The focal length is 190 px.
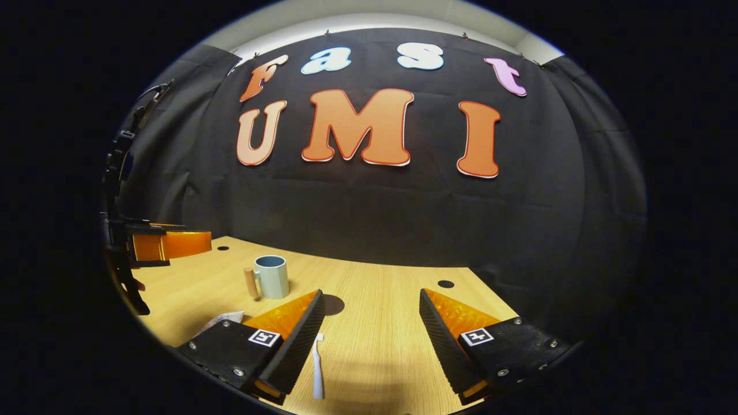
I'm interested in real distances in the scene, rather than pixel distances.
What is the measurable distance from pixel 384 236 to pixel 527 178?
55.5 cm

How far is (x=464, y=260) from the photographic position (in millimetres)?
574

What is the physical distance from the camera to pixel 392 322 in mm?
311

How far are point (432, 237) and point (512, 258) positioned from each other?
1.159 feet

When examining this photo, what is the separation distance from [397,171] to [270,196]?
19.17 inches

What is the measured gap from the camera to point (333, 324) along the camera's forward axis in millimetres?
290

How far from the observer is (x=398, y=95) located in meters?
0.473

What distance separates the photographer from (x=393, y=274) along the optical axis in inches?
21.50

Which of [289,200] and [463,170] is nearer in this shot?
[463,170]

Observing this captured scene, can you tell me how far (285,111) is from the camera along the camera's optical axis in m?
0.550

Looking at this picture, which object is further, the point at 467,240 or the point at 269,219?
the point at 269,219

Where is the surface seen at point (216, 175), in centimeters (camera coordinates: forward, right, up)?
(63.9, -74.5, 20.4)

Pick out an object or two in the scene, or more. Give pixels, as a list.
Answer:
- white toothbrush (317, 369)

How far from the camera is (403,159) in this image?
0.523 metres

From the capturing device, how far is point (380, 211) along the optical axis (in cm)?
58.3

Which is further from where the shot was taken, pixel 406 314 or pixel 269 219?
pixel 269 219

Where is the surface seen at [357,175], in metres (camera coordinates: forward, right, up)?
(0.566, -0.041, 0.132)

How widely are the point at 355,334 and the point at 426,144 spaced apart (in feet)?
1.858
